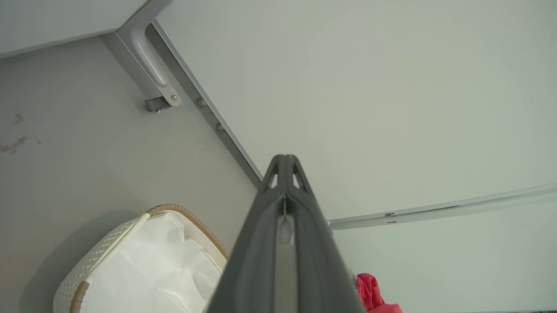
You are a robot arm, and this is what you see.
The distance between the lens and the spot at pixel (x=82, y=224) is 38.2 centimeters.
Looking through the camera, the spot at pixel (x=351, y=175) is about 76.8 centimeters away.
Seen from the camera, of the spot at pixel (x=227, y=192) and the spot at pixel (x=510, y=58) the further one is the spot at pixel (x=227, y=192).
From the viewpoint, the spot at pixel (x=351, y=181) is farther than the spot at pixel (x=427, y=85) by approximately 24.7 centimeters.
The spot at pixel (x=484, y=45) has a depth from the camera of 45.4 centimeters.
Measured in 3D, the distance from the spot at pixel (x=351, y=175) to the spot at pixel (x=82, y=224) is 74.7 centimeters.
The Euclidean distance from the spot at pixel (x=351, y=181) to the spot at pixel (x=427, y=85) measures 39.6 centimeters.
